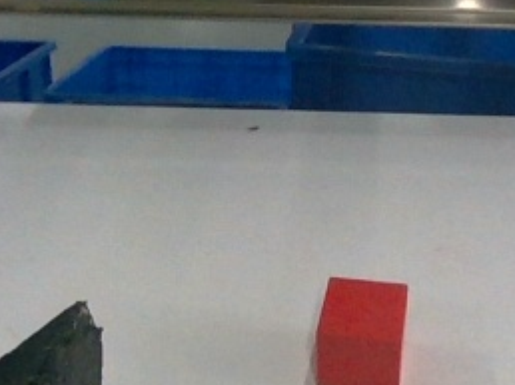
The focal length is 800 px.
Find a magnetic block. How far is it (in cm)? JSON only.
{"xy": [362, 336], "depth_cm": 32.4}
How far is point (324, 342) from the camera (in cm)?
32.8
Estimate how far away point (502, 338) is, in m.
0.371
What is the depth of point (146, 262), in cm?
41.5
